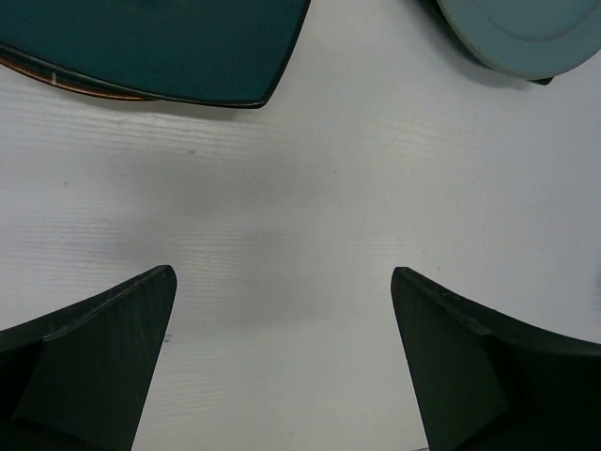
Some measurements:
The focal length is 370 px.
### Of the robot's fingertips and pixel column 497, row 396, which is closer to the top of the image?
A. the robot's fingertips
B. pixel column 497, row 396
A.

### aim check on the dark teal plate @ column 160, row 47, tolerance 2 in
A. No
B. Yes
A.

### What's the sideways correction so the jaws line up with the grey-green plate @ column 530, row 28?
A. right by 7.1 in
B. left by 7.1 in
A.

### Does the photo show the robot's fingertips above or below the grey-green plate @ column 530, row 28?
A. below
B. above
A.

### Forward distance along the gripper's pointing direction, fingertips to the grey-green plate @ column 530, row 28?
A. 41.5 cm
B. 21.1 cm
B.

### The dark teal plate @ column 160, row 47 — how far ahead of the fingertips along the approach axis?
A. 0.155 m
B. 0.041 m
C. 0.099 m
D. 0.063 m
C.

